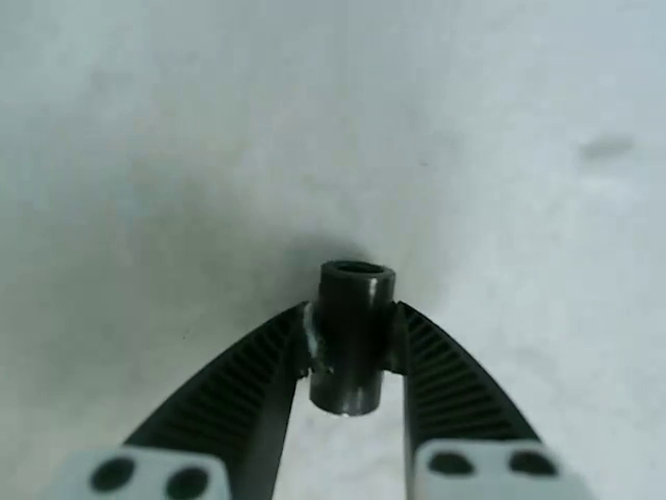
the sleeve width (real): 2.3 cm
the sleeve len: 4.3 cm
